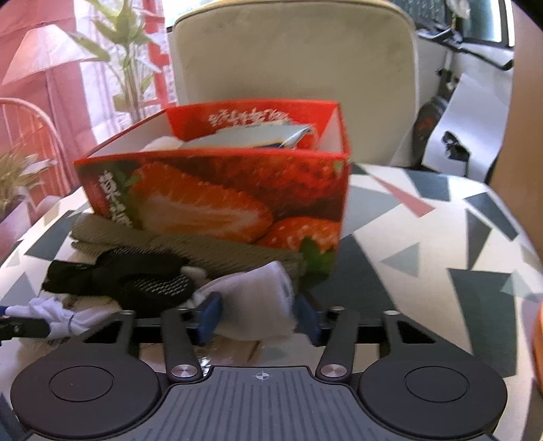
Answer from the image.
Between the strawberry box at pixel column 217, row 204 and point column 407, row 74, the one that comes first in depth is the strawberry box at pixel column 217, row 204.
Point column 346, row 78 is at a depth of 33.1 cm.
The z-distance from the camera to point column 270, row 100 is 35.6 cm.
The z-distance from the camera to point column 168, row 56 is 69.6 cm.
